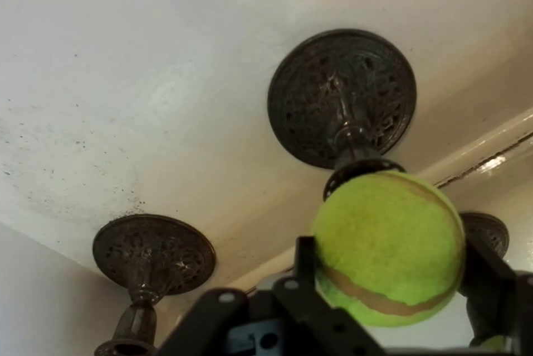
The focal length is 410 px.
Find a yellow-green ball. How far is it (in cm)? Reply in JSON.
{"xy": [390, 261], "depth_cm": 14.7}
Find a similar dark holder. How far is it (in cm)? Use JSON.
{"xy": [152, 256], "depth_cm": 31.0}
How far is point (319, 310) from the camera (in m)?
0.104
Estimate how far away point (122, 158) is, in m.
0.267
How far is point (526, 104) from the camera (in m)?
0.264
